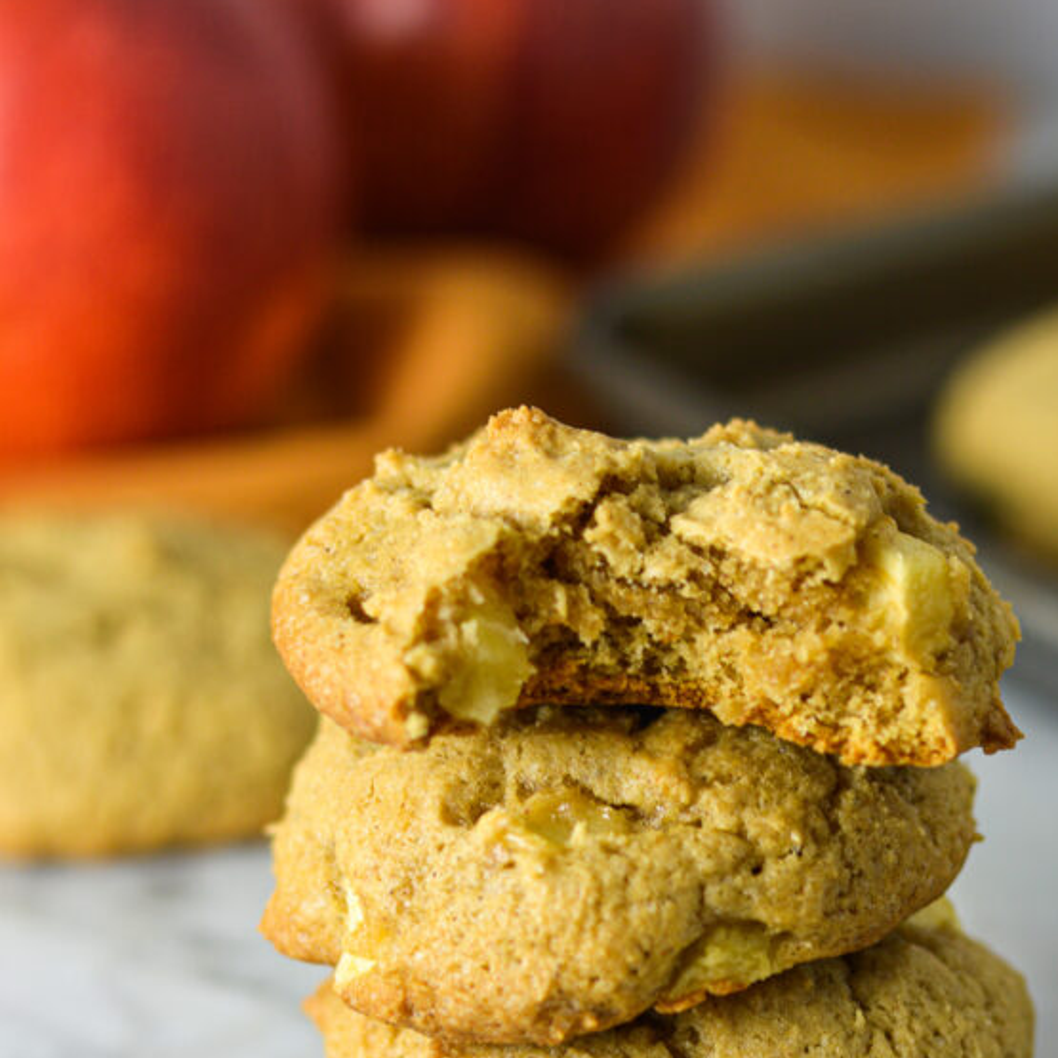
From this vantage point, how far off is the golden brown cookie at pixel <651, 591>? 29cm.
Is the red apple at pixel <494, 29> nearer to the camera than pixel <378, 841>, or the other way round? Pixel <378, 841>.
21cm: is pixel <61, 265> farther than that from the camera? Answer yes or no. Yes.
